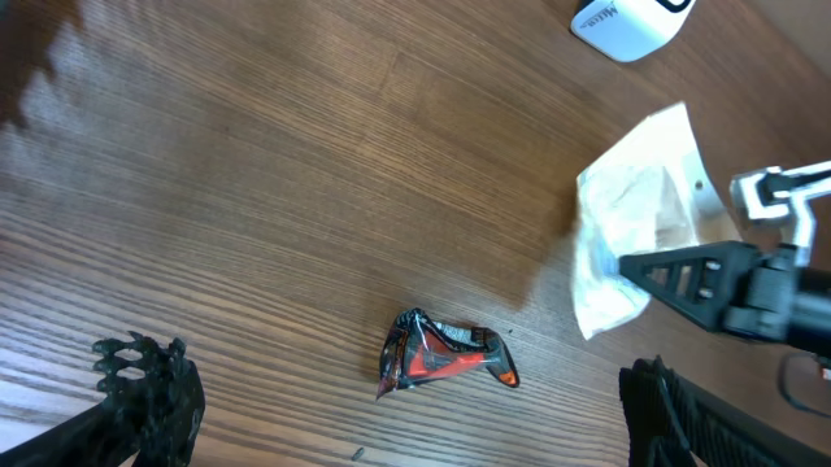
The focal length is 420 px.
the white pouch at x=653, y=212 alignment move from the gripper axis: Right by 19.8 cm; down by 6.5 cm.
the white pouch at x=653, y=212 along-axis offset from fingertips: 25.3 cm.
